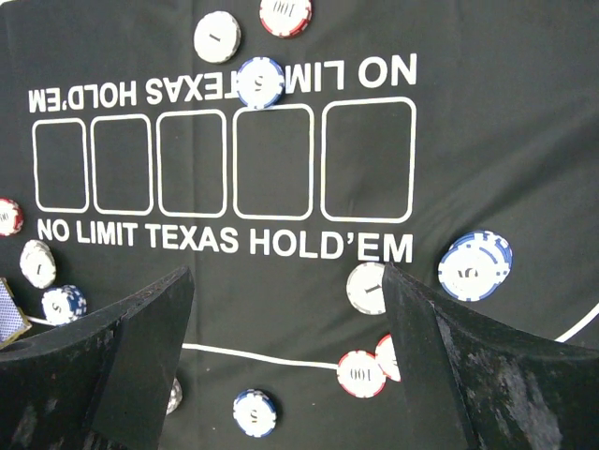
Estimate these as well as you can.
From the jaws, how far left or right is the red-and-white chip at (360, 375)? (Unit: millimeters) -> Maybe 55 mm to the right.
